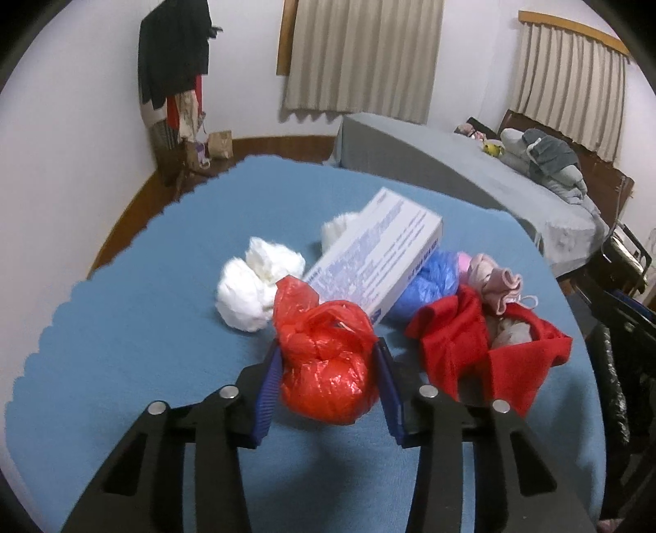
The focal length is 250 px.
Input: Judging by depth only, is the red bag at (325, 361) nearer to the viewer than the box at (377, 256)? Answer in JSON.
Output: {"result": true}
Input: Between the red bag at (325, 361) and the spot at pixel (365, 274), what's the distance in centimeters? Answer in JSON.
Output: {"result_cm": 7.2}
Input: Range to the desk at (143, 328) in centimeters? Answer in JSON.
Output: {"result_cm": 16.2}
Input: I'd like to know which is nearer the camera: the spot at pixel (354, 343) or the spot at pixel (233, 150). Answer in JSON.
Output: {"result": "spot at pixel (354, 343)"}
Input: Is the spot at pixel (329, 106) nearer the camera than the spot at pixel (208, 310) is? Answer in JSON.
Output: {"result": false}
